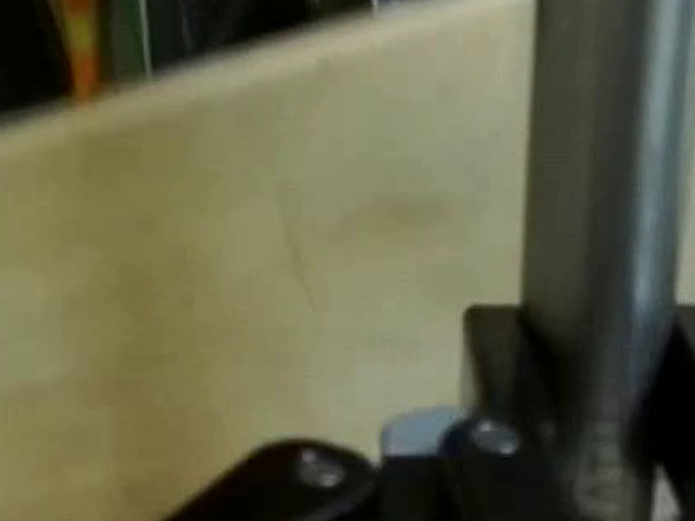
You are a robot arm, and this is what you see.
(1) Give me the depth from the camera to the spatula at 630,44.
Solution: 0.136m
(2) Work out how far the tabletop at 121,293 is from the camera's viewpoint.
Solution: 0.226m
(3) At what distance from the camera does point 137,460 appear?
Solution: 0.238m
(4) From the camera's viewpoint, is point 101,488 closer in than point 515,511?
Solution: no
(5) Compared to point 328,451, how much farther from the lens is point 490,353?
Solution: 0.030m
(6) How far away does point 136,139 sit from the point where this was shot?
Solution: 0.216m
